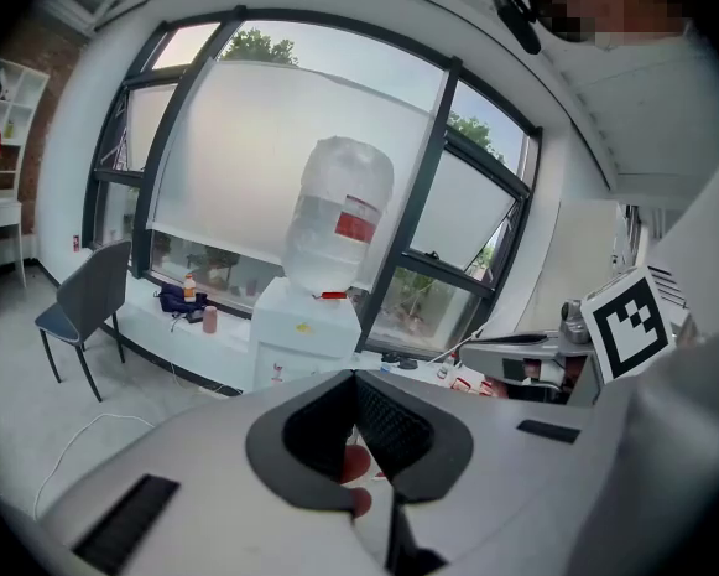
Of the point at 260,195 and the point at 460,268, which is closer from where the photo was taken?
the point at 260,195

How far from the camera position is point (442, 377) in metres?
1.156

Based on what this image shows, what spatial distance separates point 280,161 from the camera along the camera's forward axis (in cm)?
87.7

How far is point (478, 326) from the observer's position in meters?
1.337

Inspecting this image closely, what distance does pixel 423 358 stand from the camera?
1.380 m

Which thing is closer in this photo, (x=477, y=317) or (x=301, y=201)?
(x=301, y=201)

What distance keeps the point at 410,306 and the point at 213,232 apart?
142.0 cm

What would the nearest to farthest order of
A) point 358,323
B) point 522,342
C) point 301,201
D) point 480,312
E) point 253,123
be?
point 522,342 → point 301,201 → point 358,323 → point 253,123 → point 480,312

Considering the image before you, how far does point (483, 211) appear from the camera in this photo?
3.873 ft

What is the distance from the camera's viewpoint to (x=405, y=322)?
1.408 metres

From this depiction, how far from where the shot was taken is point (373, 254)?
1102 mm

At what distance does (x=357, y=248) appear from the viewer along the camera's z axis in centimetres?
49.1

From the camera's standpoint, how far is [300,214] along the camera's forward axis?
0.445 meters

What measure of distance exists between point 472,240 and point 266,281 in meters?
1.495

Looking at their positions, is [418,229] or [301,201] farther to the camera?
[418,229]

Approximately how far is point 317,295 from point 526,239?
1.537m

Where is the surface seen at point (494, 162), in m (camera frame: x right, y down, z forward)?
(0.931, -0.849, 0.961)

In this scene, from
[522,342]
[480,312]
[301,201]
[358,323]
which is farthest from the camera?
[480,312]

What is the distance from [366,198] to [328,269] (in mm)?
208

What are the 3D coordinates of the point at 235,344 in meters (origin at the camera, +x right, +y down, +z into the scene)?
(-0.635, 0.300, 0.846)

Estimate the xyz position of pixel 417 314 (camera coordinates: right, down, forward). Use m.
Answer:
(0.448, 0.203, 1.404)

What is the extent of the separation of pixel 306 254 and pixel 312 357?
30.4 cm

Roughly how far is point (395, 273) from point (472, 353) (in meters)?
1.079
